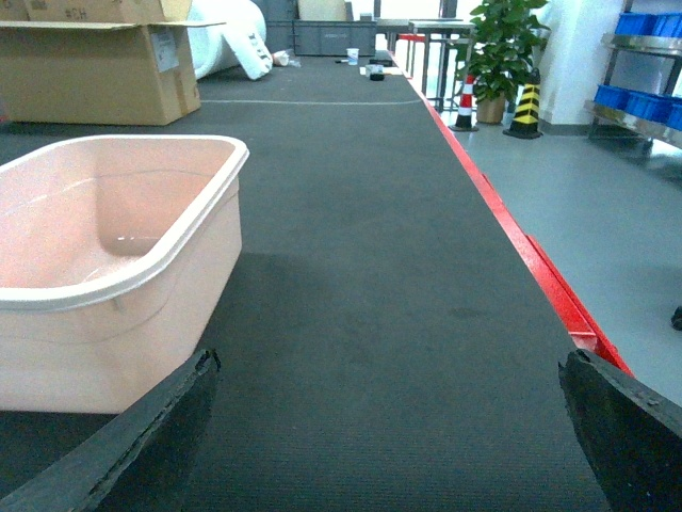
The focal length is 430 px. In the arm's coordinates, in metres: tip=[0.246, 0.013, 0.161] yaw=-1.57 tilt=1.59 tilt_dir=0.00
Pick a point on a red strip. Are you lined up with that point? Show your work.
Red strip: at (583, 330)
Spot straight below the gripper: below the picture
Error right in the picture: about 0.234 m
Error up in the picture: about 0.282 m
Picture right, in the arm's axes = (cos(yaw), sin(yaw)) = (cos(-1.57), sin(-1.57)) = (0.001, -1.000)
Picture up, in the arm's axes = (-sin(yaw), cos(yaw)) = (1.000, 0.001)
Move = error right * picture right + error up * picture up = 0.234 * (0.001, -1.000) + 0.282 * (1.000, 0.001) = (0.282, -0.234) m
Goal = tip + move = (0.246, 0.013) + (0.282, -0.234) = (0.528, -0.221) m
Length of the move = sqrt(0.282^2 + (-0.234)^2) = 0.366 m
Lined up (within 0.02 m)? 0.366 >= 0.02, so no
